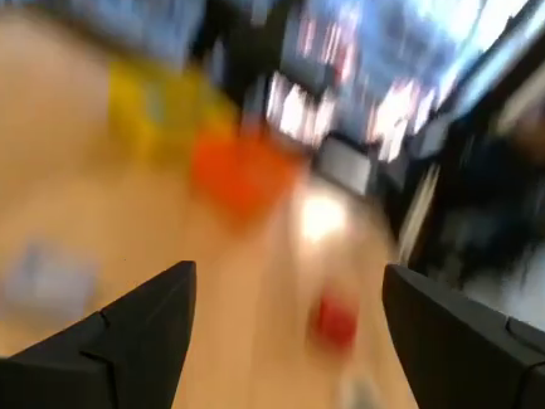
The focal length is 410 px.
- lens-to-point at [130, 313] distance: 7.2 centimetres
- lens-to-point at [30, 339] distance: 25.1 centimetres
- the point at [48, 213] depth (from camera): 33.5 centimetres
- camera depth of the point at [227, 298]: 37.8 centimetres
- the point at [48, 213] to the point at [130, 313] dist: 31.0 centimetres
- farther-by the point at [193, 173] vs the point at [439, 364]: 42.6 centimetres
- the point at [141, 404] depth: 6.8 centimetres
